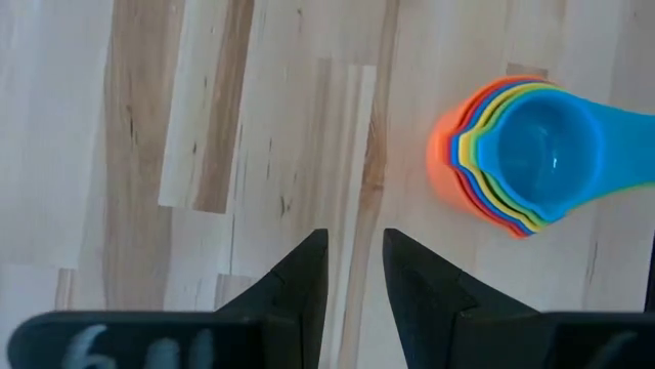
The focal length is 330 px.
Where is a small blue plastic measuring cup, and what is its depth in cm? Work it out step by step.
Position in the image: (567, 148)
Edge pixels: (565, 92), (565, 213)
Apparent size = 213 - 92 = 121 px
True size ≈ 6.2 cm
Depth = focal length × true size / apparent size = 330 × 6.2 / 121 = 16.9 cm
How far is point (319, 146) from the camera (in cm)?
22.5
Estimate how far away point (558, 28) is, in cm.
23.9
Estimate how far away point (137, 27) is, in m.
0.214
